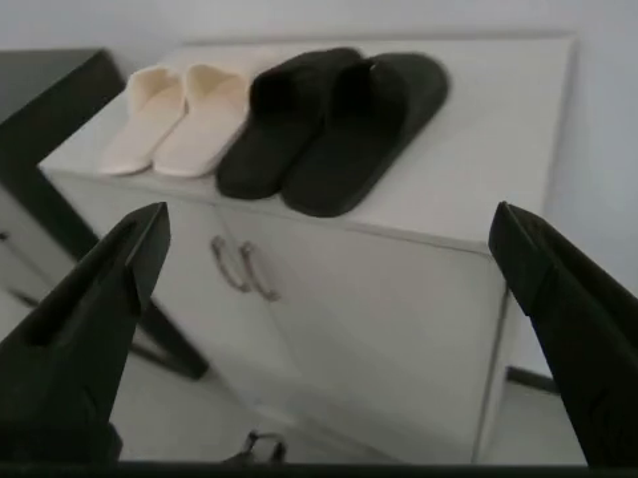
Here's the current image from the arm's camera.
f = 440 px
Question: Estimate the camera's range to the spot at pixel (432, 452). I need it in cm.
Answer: Roughly 68.1cm from the viewpoint.

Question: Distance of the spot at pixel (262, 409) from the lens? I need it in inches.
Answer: 38.9in, roughly.

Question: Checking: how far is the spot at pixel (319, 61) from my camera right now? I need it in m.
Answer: It's about 0.406m away.

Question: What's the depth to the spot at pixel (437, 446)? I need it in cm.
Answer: The depth is 65.3cm.

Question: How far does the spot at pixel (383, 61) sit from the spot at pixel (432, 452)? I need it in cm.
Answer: roughly 58.4cm

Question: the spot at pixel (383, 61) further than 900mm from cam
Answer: No.

